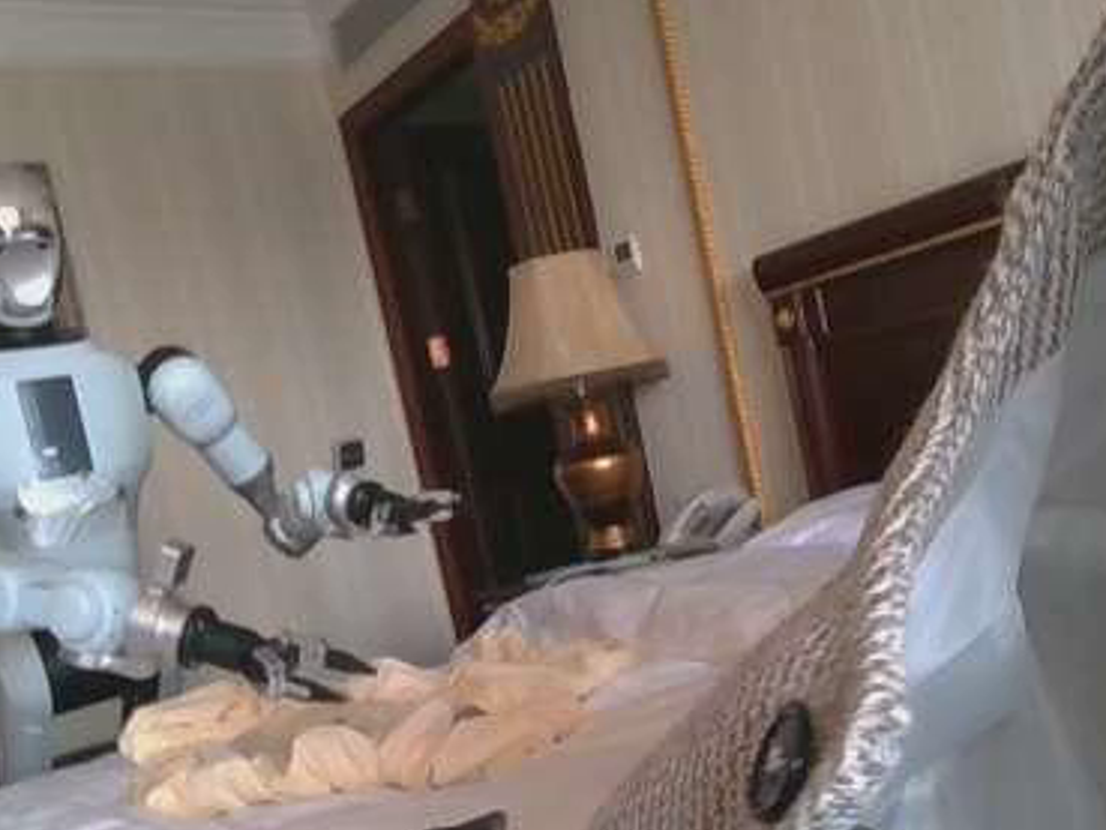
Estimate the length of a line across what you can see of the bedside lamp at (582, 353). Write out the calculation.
True span ≈ 57.0 cm
Edge pixels: (565, 495), (595, 254)
Span in pixels = √((595 − 565)² + (495 − 254)²) = 243 px
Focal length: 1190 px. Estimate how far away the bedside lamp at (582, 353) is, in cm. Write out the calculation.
Distance from the camera = focal length × true span ÷ span in pixels = 1190 × 57.0 ÷ 243 = 279.1 cm
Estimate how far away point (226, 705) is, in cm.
145.7
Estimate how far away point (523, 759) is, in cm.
109.3
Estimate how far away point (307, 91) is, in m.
3.868
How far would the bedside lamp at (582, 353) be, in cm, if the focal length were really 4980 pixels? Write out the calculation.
Distance from the camera = focal length × true span ÷ span in pixels = 4980 × 57.0 ÷ 243 = 1168.1 cm
